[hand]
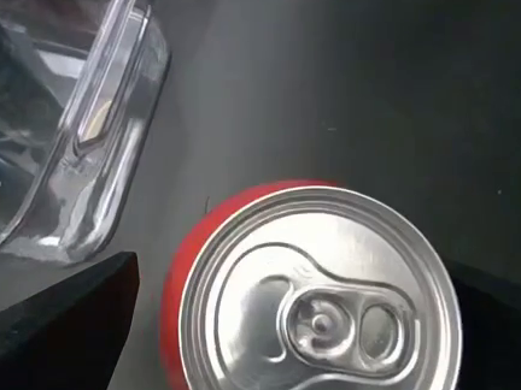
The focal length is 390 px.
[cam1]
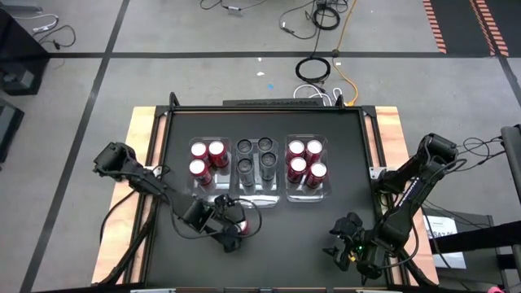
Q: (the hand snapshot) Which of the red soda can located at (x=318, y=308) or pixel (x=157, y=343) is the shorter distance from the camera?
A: the red soda can located at (x=318, y=308)
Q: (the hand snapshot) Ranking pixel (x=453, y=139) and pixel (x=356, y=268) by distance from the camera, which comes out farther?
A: pixel (x=453, y=139)
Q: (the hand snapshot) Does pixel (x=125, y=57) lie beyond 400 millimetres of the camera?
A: no
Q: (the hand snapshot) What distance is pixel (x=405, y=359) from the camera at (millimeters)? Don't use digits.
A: seventy-five millimetres
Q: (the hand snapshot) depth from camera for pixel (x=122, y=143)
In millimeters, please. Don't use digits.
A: two hundred seven millimetres
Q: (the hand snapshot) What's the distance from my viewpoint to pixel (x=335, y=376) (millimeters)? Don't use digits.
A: seventy-four millimetres
